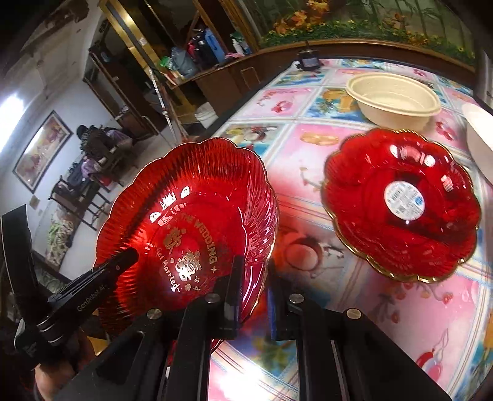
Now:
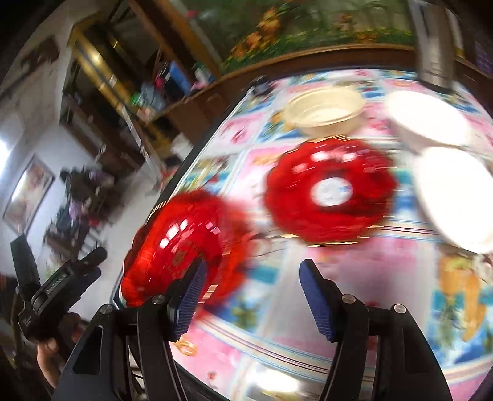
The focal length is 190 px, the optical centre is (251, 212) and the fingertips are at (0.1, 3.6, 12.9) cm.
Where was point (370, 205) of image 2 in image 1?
[446, 230]
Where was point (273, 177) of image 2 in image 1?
[337, 161]
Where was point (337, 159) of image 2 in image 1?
[415, 160]
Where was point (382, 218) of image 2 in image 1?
[465, 253]
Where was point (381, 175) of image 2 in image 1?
[463, 195]
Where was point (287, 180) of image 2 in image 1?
[353, 169]
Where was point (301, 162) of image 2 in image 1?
[372, 151]
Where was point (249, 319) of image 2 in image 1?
[277, 357]
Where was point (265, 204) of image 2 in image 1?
[321, 195]
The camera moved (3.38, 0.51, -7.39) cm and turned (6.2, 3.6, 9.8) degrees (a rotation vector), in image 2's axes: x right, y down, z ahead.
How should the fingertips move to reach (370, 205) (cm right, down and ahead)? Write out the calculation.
In image 1: (446, 230)
Lens distortion: too large to triangulate
Estimated depth ≈ 18.4 cm
Right of the camera ≈ 13.4 cm
Down from the camera ≈ -0.8 cm
Offset = (right, down, depth) - fingertips = (13.4, -0.8, 18.4) - (0.1, 3.6, 12.9) = (13.3, -4.4, 5.5) cm
If I closed now, would that point be between the fingertips? no
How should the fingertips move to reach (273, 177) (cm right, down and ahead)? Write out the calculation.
In image 1: (337, 161)
Lens distortion: too large to triangulate
Estimated depth ≈ 24.4 cm
Right of the camera = (x - centre x) * depth / focal length = (273 - 251) * 24.4 / 190 = 2.8 cm
Down from the camera = (y - centre y) * depth / focal length = (177 - 212) * 24.4 / 190 = -4.5 cm
Offset = (right, down, depth) - fingertips = (2.8, -4.5, 24.4) - (0.1, 3.6, 12.9) = (2.7, -8.1, 11.5) cm
If I closed now, would that point be between the fingertips? no
